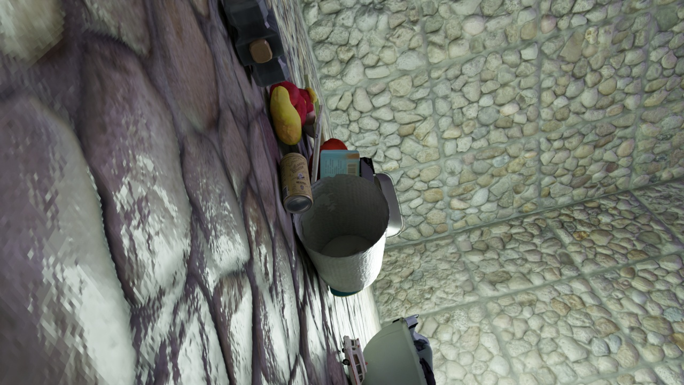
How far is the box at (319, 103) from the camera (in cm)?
116.0
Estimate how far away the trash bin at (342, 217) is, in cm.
73.7
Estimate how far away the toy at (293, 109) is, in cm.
74.7
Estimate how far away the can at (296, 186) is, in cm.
65.2
